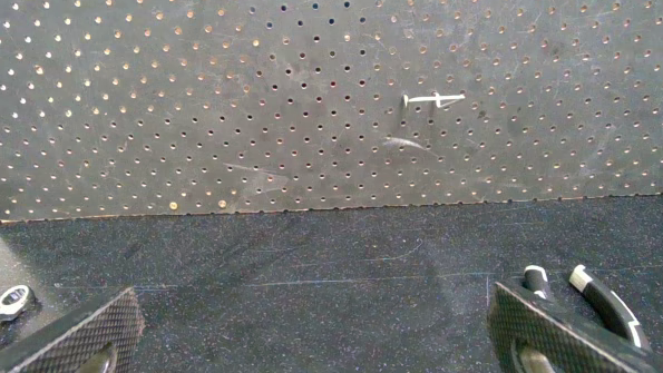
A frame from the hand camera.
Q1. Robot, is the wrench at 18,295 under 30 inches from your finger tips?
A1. Yep.

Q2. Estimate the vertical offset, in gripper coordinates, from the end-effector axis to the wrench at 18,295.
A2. 5.9 inches down.

